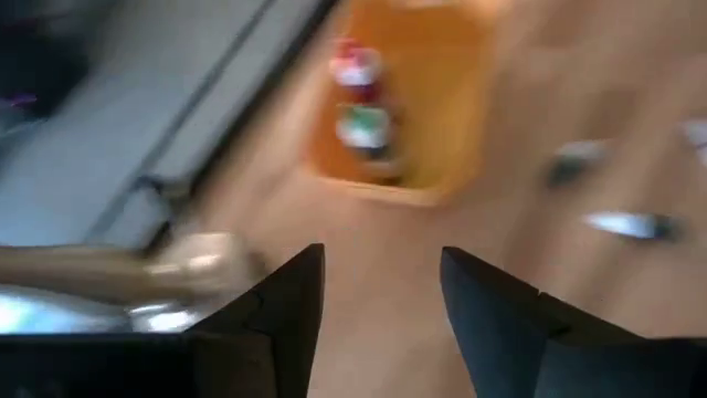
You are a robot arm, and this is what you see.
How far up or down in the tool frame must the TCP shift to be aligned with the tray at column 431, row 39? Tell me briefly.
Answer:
Move the gripper 9.0 centimeters up.
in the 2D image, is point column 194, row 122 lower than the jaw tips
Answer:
No.
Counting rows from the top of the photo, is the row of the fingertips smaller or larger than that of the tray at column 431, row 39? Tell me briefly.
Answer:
The row number is larger for the fingertips.
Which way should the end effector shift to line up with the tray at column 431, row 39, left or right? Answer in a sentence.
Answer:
To bring the tool in line with the tray at column 431, row 39, nudge it right.
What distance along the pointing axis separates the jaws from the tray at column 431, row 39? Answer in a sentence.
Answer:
The forward distance from the fingertips along the gripper's axis to the tray at column 431, row 39 is 31.9 centimeters.
